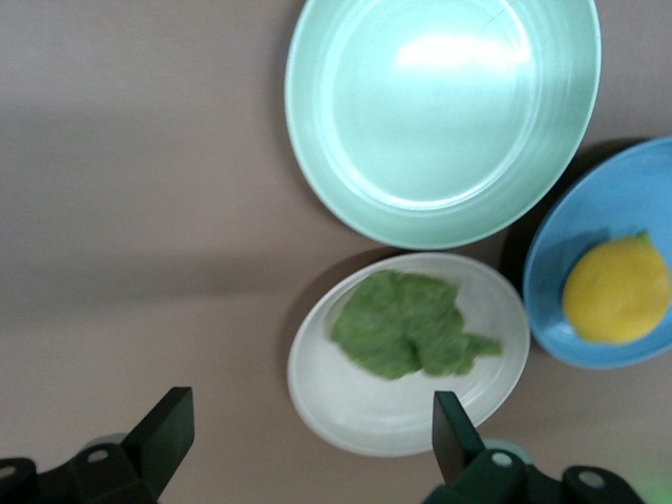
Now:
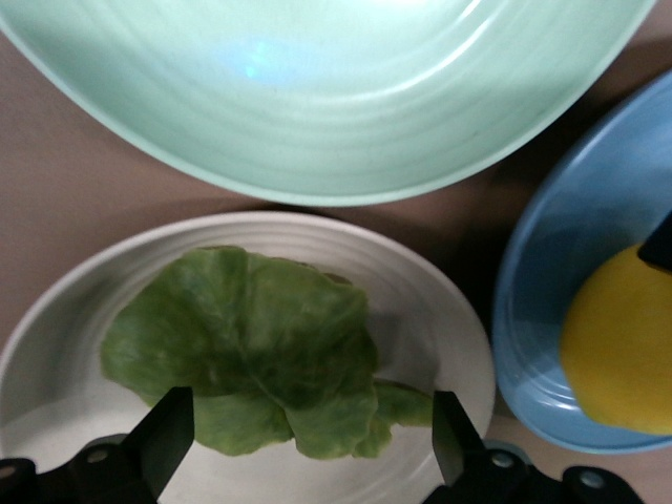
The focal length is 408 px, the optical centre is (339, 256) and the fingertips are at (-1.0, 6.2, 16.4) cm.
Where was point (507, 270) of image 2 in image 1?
[528, 268]
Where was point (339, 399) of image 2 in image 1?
[447, 342]
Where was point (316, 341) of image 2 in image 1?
[435, 312]
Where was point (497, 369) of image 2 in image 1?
[529, 322]
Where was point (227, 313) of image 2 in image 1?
[390, 302]
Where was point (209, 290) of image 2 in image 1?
[381, 291]
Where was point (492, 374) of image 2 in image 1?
[527, 325]
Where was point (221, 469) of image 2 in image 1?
[381, 390]
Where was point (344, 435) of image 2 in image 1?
[450, 362]
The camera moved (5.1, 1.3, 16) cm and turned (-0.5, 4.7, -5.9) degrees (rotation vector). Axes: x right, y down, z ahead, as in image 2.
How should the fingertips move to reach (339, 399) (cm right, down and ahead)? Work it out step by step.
In image 1: (447, 342)
Lens distortion: small
Corrected for the turn = (447, 342) rotated by (0.5, -4.7, 5.9) degrees = (403, 346)
Shift in x = 403 - 339 = 64 px
Pixels from centre = 403 - 339 = 64 px
Depth = (focal length * move right - pixels from centre * move ahead) / shift = (408 * 5.1 - 64 * 16) / 64 = (2080.8 - 1024) / 64 = 1056.8 / 64 = 16.5 cm
Right of the camera = (x - centre x) * depth / focal length = (339 - 339) * 16.5 / 408 = 0.0 cm
Down from the camera = (y - centre y) * depth / focal length = (399 - 256) * 16.5 / 408 = 5.8 cm
Offset = (right, down, depth) - fingertips = (0.0, 5.8, 16.5) - (-1.0, 6.2, 16.4) = (1.0, -0.4, 0.1) cm
Would closing now pinch that exact spot? yes
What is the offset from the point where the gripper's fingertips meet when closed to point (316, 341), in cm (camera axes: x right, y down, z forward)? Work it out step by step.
In image 1: (435, 312)
Lens distortion: small
Corrected for the turn = (435, 312) rotated by (0.5, -4.7, 5.9) degrees = (394, 315)
Shift in x = 394 - 316 = 78 px
Pixels from centre = 394 - 339 = 55 px
Depth = (focal length * move right - pixels from centre * move ahead) / shift = (408 * 5.1 - 55 * 16) / 78 = (2080.8 - 880) / 78 = 1200.8 / 78 = 15.4 cm
Right of the camera = (x - centre x) * depth / focal length = (316 - 339) * 15.4 / 408 = -0.9 cm
Down from the camera = (y - centre y) * depth / focal length = (341 - 256) * 15.4 / 408 = 3.2 cm
Offset = (right, down, depth) - fingertips = (-0.9, 3.2, 15.4) - (-1.0, 6.2, 16.4) = (0.1, -3.0, -1.0) cm
Would closing now pinch that exact spot? no
